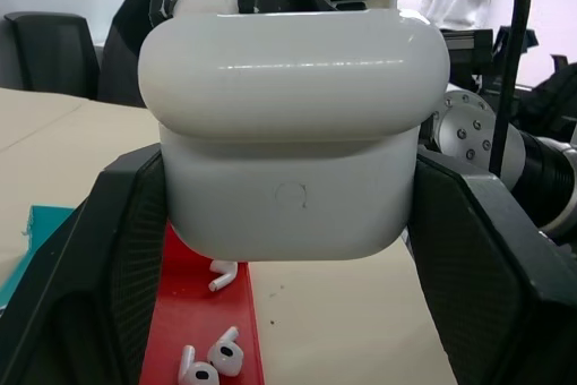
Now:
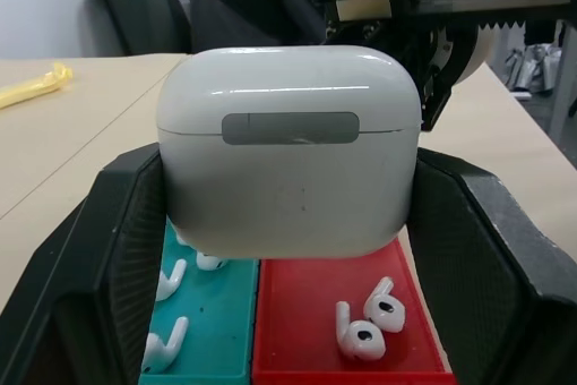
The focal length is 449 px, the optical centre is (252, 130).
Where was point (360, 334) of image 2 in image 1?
[198, 374]
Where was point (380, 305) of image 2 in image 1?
[222, 349]
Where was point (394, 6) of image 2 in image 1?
hidden
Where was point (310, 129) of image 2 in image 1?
moved
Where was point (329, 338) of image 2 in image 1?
[172, 377]
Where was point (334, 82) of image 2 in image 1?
moved
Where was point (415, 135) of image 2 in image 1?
on the gripper
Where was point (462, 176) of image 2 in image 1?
on the gripper
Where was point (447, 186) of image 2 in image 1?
on the gripper
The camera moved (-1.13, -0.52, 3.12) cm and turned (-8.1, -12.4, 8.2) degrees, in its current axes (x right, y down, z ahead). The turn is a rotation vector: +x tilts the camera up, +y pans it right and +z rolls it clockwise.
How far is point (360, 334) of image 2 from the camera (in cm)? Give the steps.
Same point in image 1: (198, 374)
Lens distortion: small
Corrected for the turn = (198, 374) rotated by (8.1, 12.4, -8.2) degrees = (325, 296)
Parallax in y = 296 - 334 = -38 px
Pixels from centre = 296 - 130 = 166 px
Depth = (focal length · move down - pixels from centre · move ahead) / parallax = (449 · (-0.52) - 166 · 3.12) / (-38) = (-233.48 - 517.92) / (-38) = -751.4 / (-38) = 19.8 cm
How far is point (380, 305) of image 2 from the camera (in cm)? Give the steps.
Same point in image 1: (222, 349)
Lens distortion: small
Corrected for the turn = (222, 349) rotated by (8.1, 12.4, -8.2) degrees = (345, 273)
Parallax in x = 345 - 380 = -35 px
Pixels from centre = 345 - 252 = 93 px
Depth = (focal length · move right - pixels from centre · move ahead) / parallax = (449 · (-1.13) - 93 · 3.12) / (-35) = (-507.37 - 290.16) / (-35) = -797.53 / (-35) = 22.8 cm
